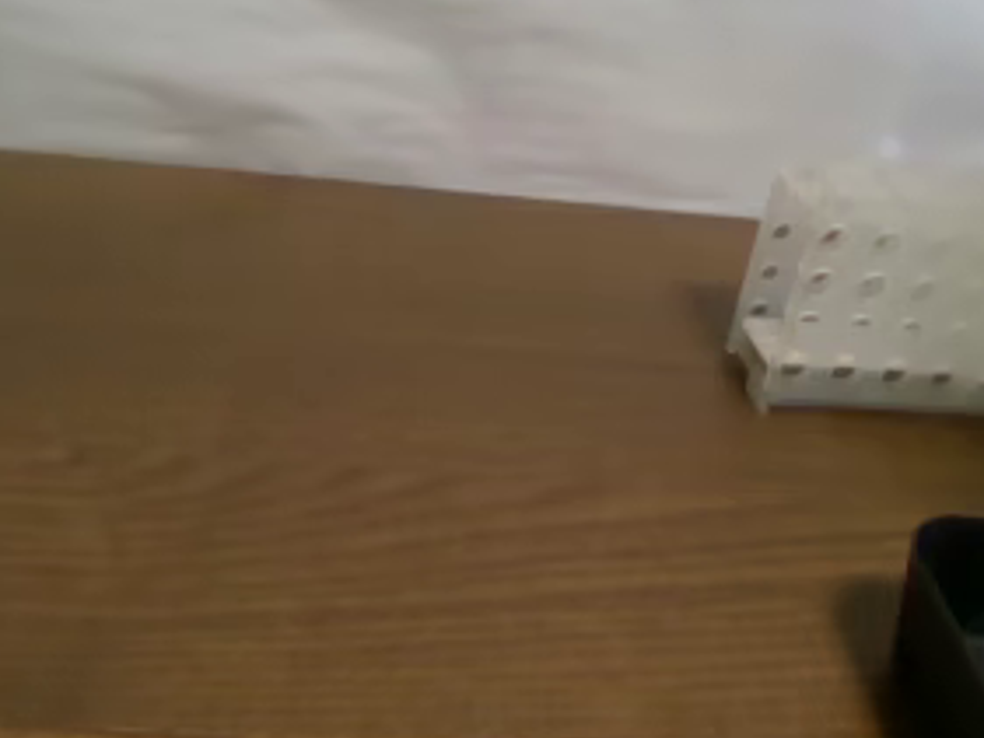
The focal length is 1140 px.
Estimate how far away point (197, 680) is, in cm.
31.9
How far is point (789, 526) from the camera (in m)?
0.408
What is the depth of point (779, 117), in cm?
61.9
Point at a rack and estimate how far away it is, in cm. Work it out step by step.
Pixel: (971, 302)
Opposite edges: (978, 169), (978, 414)
Size in pixels = 414 − 169 = 245 px
Actual size ≈ 10.4 cm
Distance = focal length × actual size ÷ size in pixels = 1140 × 10.4 ÷ 245 = 48.4 cm
